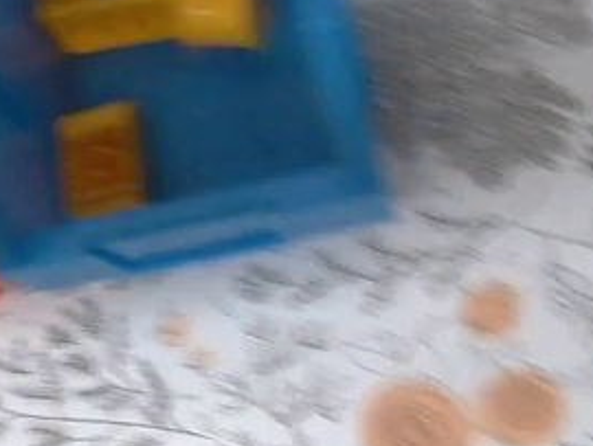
Q: how far away is point [102, 422] from the camera in this shot
A rough figure will do. Tell me briefly.
A: 35 cm from the camera.
Q: What is the depth value of point [453, 115]? A rough figure will do. Tell me briefly.
A: The camera is 36 cm from point [453, 115].
Q: Could you estimate how far point [319, 23] is from the camera? A rough figure will do. Tell me briefly.
A: The camera is 26 cm from point [319, 23].
Q: What's the distance from my viewpoint to point [556, 163]? A rough figure will do. Tell me briefly.
A: Roughly 34 cm from the viewpoint.
